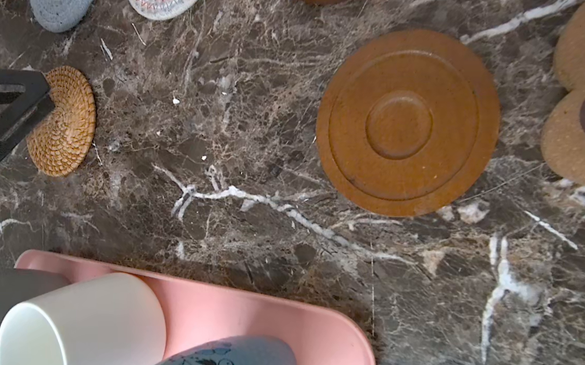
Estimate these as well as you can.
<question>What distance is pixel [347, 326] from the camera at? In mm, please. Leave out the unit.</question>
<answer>228</answer>
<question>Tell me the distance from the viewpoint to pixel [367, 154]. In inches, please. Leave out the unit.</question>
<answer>9.1</answer>
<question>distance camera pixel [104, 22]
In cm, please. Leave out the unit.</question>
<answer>34.5</answer>
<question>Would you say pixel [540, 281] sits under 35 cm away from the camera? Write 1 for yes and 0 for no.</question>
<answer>1</answer>
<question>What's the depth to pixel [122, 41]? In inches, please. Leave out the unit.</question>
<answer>13.1</answer>
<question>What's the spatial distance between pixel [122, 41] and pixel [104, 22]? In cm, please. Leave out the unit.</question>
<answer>3.4</answer>
